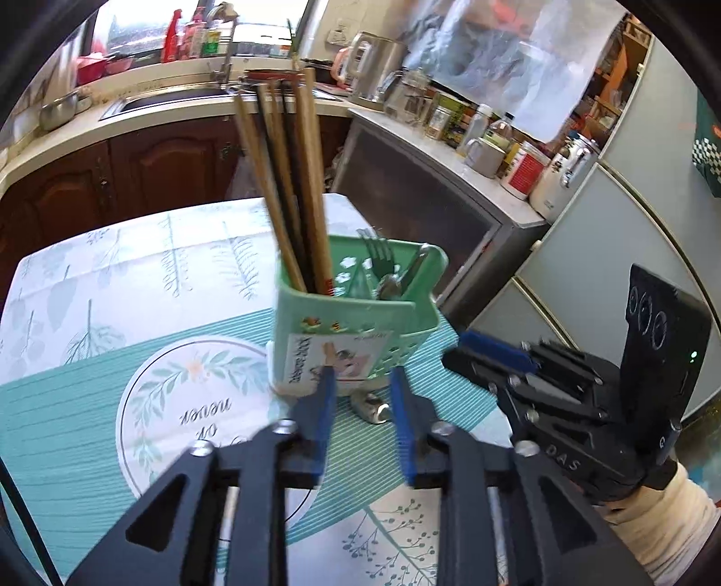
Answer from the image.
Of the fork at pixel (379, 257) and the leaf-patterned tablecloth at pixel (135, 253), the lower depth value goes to the fork.
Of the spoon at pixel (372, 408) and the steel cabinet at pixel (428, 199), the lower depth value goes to the spoon.
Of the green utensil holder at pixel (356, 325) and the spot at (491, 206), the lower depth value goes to the green utensil holder at pixel (356, 325).
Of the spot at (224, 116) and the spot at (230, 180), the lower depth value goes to the spot at (224, 116).
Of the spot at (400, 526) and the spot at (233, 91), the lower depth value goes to the spot at (400, 526).
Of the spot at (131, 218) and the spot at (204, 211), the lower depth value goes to the spot at (204, 211).
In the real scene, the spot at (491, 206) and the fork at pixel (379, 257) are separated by 45.2 cm, point to point.
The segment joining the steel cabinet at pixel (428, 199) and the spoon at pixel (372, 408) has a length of 57.7 cm.
